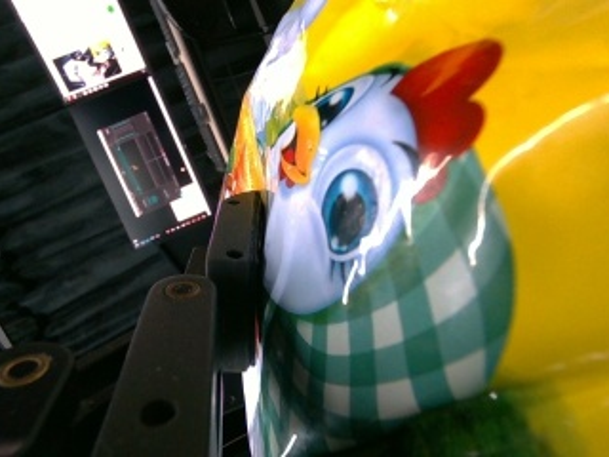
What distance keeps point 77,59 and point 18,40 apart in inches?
25.58

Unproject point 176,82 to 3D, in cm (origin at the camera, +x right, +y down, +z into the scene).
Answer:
(-56.3, -63.7, 177.0)

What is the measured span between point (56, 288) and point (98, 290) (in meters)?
0.210

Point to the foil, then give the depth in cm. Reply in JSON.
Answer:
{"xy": [404, 240], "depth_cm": 6.2}

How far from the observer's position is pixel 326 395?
7.2 cm

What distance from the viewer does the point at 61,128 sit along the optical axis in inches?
79.52

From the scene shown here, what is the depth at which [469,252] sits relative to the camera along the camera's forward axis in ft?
0.181

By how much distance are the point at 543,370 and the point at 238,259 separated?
0.059 metres

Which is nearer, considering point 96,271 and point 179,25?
point 179,25

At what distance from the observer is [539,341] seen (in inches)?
2.00

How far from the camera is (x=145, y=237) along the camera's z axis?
1726 mm

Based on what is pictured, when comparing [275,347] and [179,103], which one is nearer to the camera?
[275,347]

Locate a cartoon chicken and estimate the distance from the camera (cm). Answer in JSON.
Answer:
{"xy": [370, 212], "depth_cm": 6.7}

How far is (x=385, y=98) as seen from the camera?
0.222 ft

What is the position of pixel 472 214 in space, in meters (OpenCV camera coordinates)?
(0.022, -0.002, 0.055)

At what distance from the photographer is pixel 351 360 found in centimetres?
6.7

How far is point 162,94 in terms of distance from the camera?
1.699 meters

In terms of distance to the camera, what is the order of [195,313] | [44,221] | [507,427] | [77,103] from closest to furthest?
[507,427]
[195,313]
[77,103]
[44,221]

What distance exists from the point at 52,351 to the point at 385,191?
0.059 m
